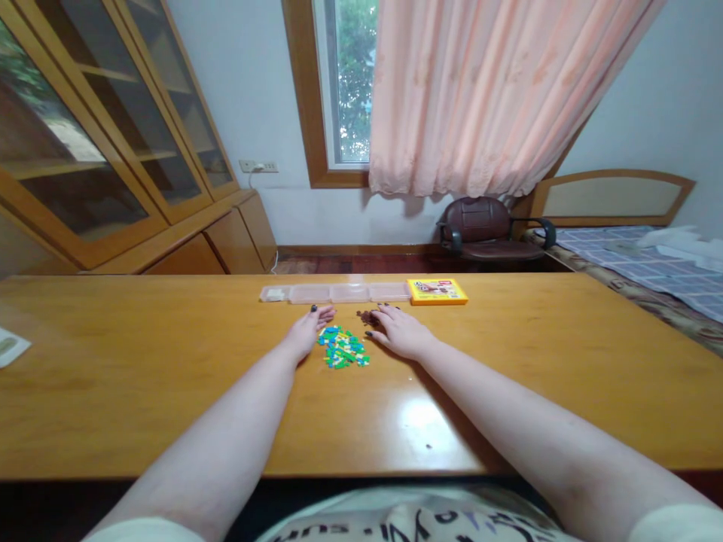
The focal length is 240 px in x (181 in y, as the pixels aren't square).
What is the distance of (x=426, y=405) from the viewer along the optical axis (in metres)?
0.370

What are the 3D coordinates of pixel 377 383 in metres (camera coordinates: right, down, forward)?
(0.027, 0.248, 0.392)

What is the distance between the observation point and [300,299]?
0.561 meters

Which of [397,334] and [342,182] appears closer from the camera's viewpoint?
[397,334]

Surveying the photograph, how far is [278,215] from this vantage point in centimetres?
177.3

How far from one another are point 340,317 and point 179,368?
306 mm

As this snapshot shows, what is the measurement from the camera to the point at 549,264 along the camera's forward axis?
1.591 m

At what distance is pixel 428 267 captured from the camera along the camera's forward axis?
1893mm

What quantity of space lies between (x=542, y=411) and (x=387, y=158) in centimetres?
162.7

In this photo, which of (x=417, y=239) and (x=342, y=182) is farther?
(x=417, y=239)

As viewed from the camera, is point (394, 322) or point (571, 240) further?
point (571, 240)

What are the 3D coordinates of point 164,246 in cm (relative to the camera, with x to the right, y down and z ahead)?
(-70.4, -11.9, 83.2)

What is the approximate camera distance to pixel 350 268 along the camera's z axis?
1903 millimetres

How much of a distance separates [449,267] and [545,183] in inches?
37.81

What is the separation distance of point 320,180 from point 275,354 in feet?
5.193

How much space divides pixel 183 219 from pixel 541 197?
6.904 ft

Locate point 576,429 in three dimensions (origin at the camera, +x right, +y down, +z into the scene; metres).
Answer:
(0.216, 0.211, 0.239)

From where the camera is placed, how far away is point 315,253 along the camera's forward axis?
78.41 inches

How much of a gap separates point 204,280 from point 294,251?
1.407 m

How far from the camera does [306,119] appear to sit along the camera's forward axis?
1.334m

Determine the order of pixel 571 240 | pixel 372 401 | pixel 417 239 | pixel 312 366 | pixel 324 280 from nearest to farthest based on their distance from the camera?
1. pixel 372 401
2. pixel 312 366
3. pixel 324 280
4. pixel 571 240
5. pixel 417 239

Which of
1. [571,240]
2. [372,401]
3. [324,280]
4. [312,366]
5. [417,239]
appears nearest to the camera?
[372,401]

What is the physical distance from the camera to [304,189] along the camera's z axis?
1640 mm
